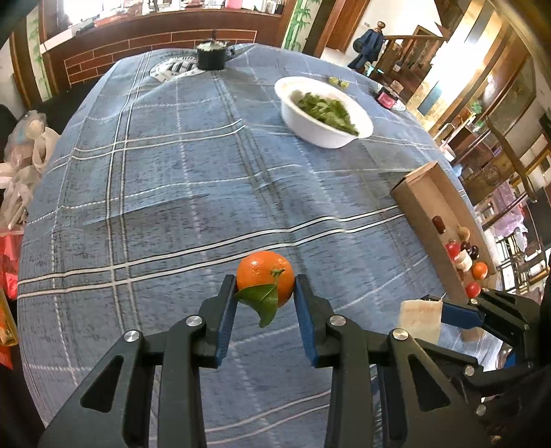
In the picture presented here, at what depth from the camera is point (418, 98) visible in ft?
4.857

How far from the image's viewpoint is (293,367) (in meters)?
0.148

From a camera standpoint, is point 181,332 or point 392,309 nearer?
point 181,332

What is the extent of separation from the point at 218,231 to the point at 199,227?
18 millimetres

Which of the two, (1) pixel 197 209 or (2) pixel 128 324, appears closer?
(2) pixel 128 324

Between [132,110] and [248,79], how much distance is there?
0.218 m

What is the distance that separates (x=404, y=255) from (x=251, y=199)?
0.205 m

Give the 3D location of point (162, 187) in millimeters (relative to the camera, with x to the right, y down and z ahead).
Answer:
(-102, -39, 192)

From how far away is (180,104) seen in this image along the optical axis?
0.256 m

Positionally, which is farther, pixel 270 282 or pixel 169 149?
pixel 169 149

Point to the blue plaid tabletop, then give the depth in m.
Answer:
[206, 179], 0.210 m

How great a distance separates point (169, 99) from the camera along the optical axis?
0.256 m

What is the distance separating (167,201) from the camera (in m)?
0.186

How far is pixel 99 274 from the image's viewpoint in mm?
139

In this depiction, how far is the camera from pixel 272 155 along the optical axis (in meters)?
0.242

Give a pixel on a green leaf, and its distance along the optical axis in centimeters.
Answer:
(266, 299), 10.0 centimeters

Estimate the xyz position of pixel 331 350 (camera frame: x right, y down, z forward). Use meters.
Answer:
(0.025, 0.046, 0.066)

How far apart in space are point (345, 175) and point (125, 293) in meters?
0.284

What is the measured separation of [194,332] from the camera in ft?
0.235
